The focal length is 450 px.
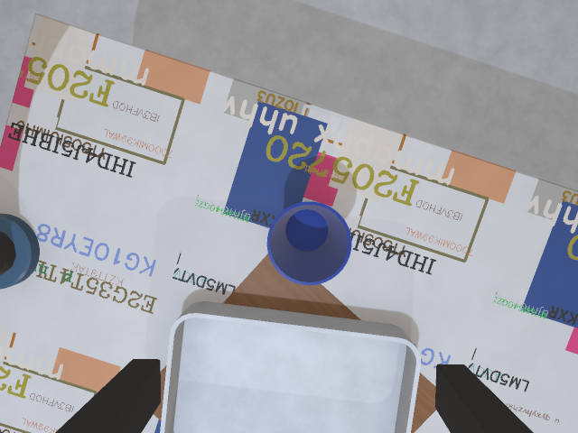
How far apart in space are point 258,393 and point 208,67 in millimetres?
1063

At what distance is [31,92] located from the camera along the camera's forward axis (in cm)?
53.5

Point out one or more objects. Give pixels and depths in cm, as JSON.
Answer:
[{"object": "cup", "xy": [309, 243], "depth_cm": 54.0}, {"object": "tray", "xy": [286, 373], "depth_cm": 55.6}]

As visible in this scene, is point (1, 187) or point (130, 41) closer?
point (1, 187)

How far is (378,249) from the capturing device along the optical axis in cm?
54.3

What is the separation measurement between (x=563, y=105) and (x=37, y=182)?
141.4cm

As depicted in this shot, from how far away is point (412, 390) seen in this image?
50.9 cm

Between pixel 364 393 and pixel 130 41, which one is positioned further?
pixel 130 41

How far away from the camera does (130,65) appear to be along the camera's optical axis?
1.739 ft

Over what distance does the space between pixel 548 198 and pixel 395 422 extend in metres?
0.33

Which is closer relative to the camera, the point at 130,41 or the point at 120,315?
the point at 120,315

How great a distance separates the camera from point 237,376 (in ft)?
1.83

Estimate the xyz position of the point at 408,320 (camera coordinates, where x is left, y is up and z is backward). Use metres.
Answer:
(-0.146, -0.128, -0.550)

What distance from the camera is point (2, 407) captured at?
56.9cm

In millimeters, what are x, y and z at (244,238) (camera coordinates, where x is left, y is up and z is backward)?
(54, -27, -545)

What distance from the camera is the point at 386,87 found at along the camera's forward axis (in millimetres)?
1353

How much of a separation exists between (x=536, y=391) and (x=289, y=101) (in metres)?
0.47

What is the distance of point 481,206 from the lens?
53.7cm
